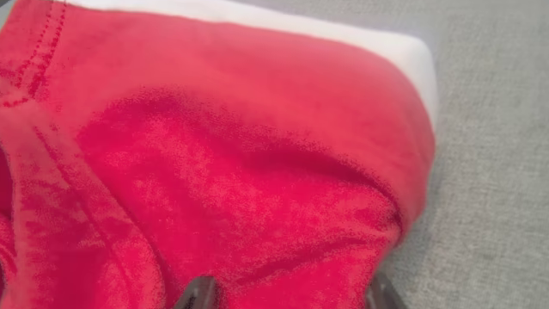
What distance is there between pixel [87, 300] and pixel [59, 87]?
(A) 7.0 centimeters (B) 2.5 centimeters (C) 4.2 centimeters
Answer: A
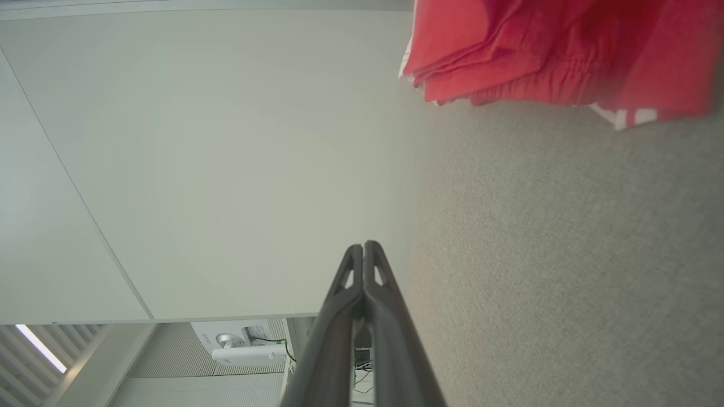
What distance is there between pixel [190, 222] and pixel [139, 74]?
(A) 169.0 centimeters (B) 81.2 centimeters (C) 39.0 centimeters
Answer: C
